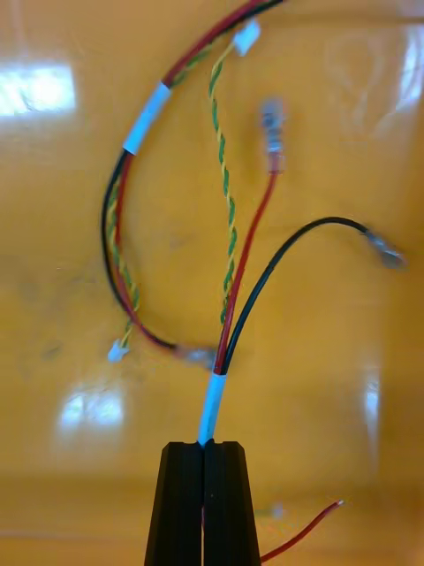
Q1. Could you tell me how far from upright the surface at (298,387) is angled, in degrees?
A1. 90

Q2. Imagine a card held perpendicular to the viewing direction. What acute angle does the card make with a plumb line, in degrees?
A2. 72

